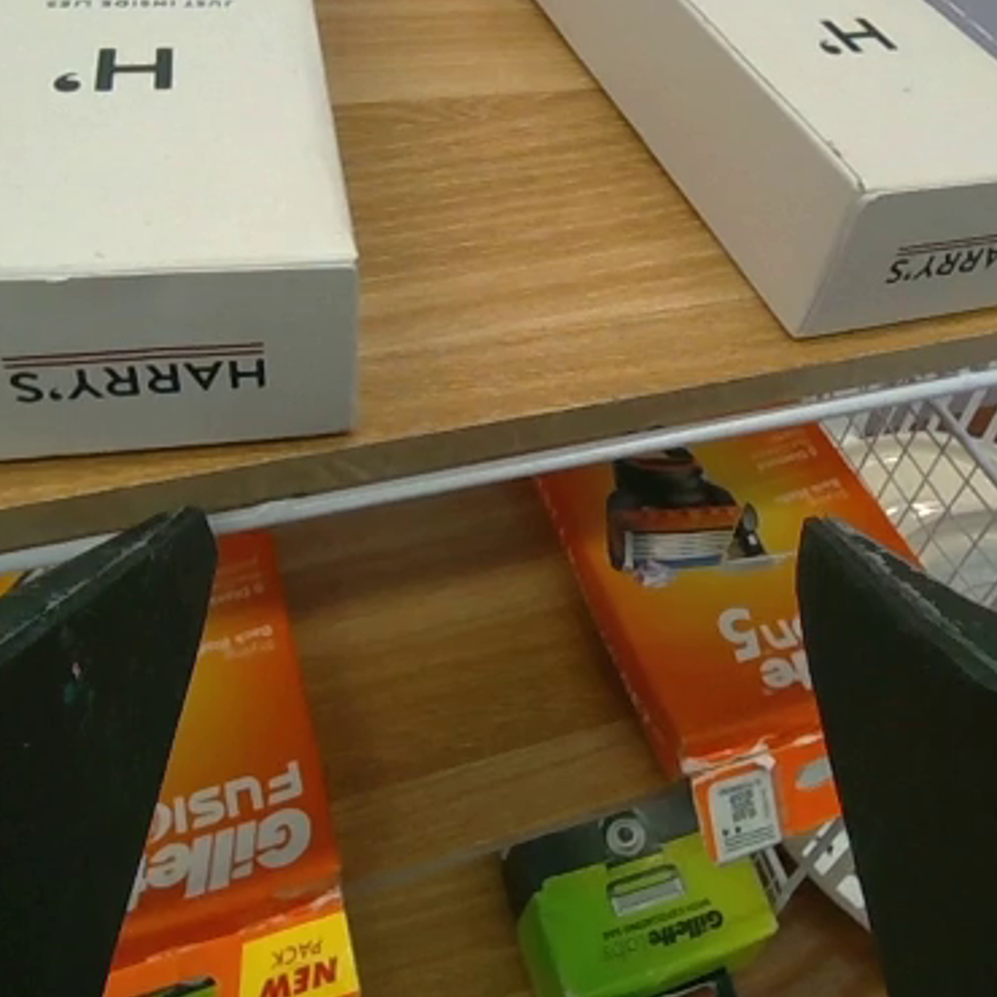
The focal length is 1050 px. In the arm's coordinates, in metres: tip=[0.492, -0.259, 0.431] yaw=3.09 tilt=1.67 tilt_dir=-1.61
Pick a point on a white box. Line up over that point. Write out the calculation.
White box: at (106, 265)
Where the gripper would land: (501, 543)
Offset right in the image ≈ -0.050 m
Offset up in the image ≈ 0.005 m
Image right, in the arm's axes = (cos(yaw), sin(yaw)) = (cos(3.09), sin(3.09)) = (-0.999, 0.052)
Image up, in the arm's axes = (-sin(yaw), cos(yaw)) = (-0.052, -0.999)
Move = offset right · image right + offset up · image up = -0.050 · (-0.999, 0.052) + 0.005 · (-0.052, -0.999) = (0.050, -0.008) m
Goal = tip + move = (0.492, -0.259) + (0.050, -0.008) = (0.542, -0.267) m
Distance to move = √(0.050² + (-0.008)²) = 0.051 m
Lined up already (within 0.02 m)? 0.051 ≥ 0.02, so no
